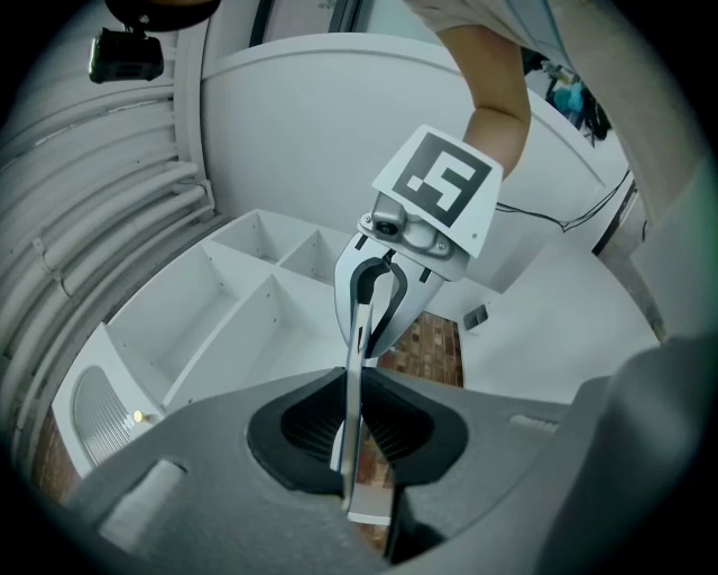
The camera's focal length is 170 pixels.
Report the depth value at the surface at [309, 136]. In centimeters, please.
Approx. 68cm
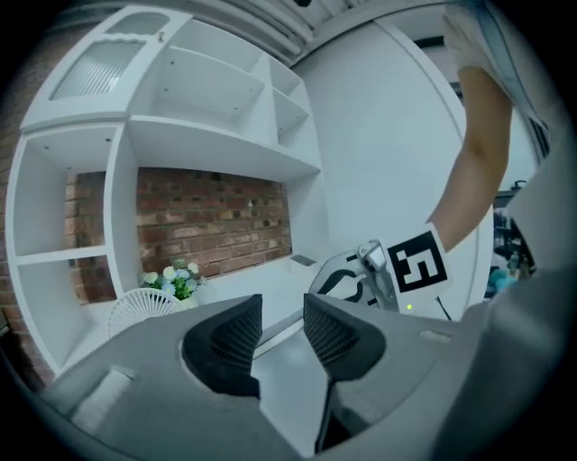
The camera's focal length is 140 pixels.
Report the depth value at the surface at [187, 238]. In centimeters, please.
Approx. 48cm
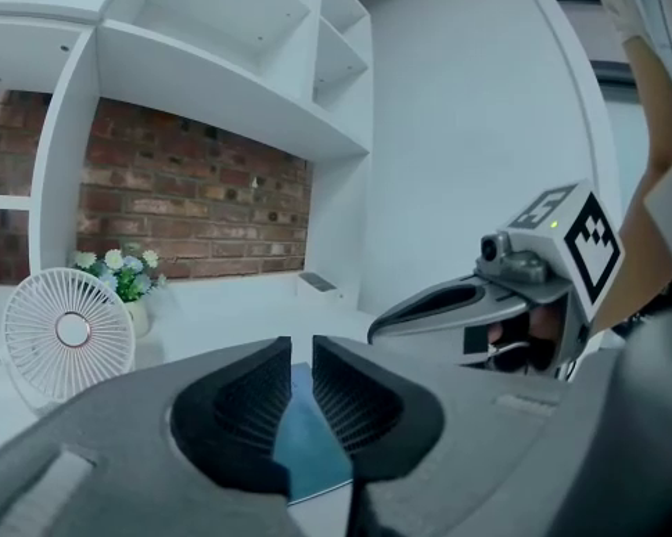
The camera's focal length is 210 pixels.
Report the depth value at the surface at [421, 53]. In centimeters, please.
Approx. 67cm
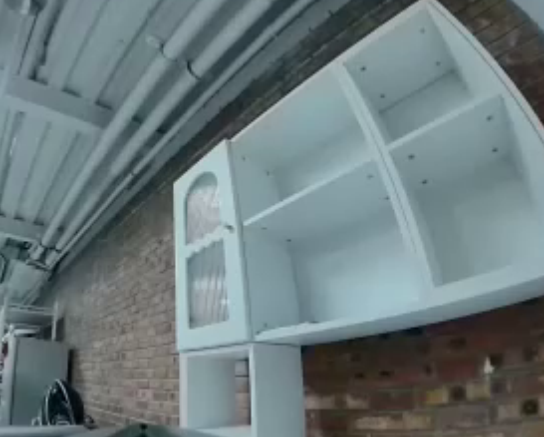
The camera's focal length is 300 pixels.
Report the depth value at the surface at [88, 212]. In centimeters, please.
Approx. 219cm
